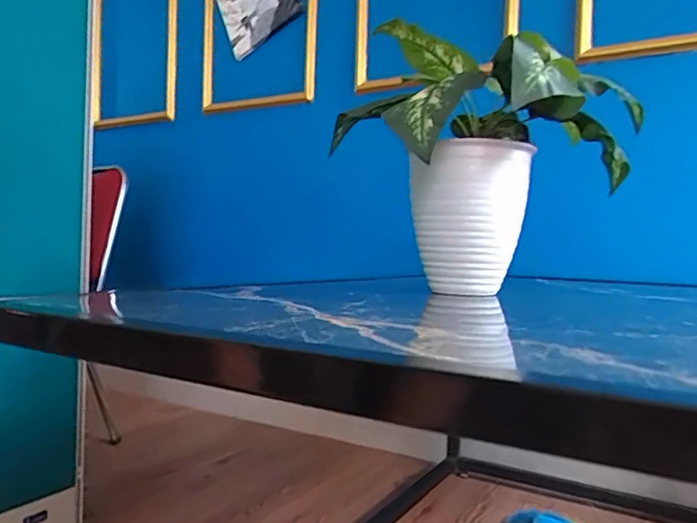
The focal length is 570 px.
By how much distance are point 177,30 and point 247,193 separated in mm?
731

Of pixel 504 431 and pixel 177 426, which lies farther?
pixel 177 426

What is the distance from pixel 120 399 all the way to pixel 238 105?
3.783 feet

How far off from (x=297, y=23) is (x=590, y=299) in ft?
4.344

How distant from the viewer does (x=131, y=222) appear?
7.064 ft

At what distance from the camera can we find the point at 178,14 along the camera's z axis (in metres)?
2.211

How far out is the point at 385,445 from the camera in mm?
1684

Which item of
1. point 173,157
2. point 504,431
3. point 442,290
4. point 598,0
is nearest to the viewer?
point 442,290

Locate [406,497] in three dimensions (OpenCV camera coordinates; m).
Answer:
(0.141, 0.577, 1.402)

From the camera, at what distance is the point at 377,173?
169.4cm

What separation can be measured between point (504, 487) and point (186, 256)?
131.4 centimetres

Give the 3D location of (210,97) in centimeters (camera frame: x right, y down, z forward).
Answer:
(-51.1, -60.8, 212.5)

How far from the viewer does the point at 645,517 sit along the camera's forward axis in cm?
124.0

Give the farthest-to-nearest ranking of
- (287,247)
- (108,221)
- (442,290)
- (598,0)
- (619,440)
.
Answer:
(287,247) → (108,221) → (598,0) → (619,440) → (442,290)

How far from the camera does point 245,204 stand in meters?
2.043

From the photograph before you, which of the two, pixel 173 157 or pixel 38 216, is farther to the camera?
pixel 173 157

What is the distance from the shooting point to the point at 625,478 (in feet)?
4.140

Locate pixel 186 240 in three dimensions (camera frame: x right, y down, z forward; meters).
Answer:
(-0.599, -0.079, 2.111)

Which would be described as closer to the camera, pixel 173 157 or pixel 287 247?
pixel 287 247

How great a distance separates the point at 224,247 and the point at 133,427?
28.12 inches

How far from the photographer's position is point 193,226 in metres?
2.112

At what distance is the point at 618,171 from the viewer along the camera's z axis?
2.669 feet

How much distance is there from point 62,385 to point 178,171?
121.6cm
